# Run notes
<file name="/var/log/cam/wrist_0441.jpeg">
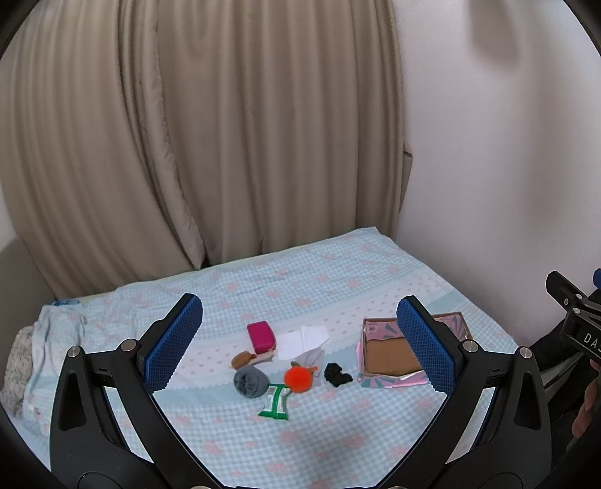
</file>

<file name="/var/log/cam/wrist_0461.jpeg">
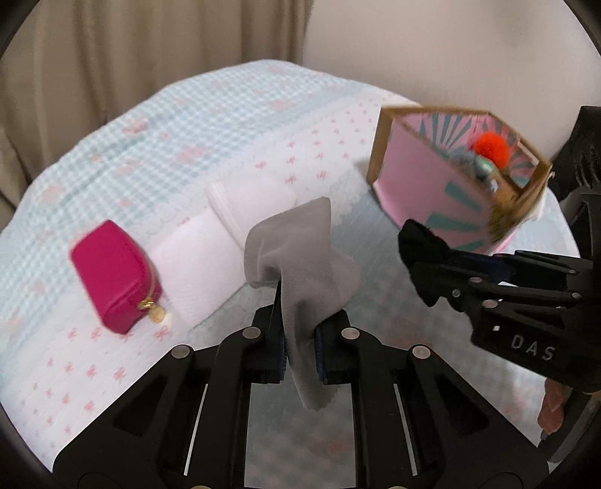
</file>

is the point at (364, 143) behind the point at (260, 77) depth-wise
no

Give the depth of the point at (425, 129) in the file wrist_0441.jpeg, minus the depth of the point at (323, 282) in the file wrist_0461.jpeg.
805 mm

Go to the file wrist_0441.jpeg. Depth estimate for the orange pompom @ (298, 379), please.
521 mm

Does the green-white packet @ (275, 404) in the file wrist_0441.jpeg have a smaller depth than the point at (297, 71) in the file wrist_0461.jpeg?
yes

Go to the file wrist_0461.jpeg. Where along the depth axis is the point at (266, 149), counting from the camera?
344 mm

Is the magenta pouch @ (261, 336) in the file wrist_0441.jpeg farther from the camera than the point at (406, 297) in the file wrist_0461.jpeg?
yes

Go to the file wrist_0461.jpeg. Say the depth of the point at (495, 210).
134 mm

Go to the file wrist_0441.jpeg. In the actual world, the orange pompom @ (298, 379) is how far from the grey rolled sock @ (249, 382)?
132 mm

